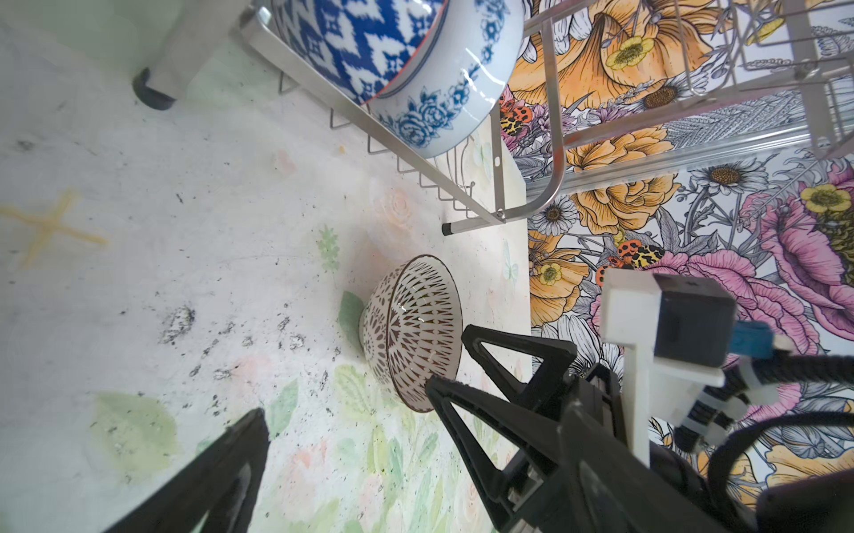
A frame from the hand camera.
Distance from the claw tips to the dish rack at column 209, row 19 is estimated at 15 centimetres.
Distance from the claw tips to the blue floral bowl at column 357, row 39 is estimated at 14 centimetres.
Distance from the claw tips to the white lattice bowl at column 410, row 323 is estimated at 19 centimetres.
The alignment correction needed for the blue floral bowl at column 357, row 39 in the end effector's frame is 2 centimetres left and 11 centimetres up.
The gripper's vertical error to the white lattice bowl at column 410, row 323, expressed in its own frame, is 9 centimetres down.
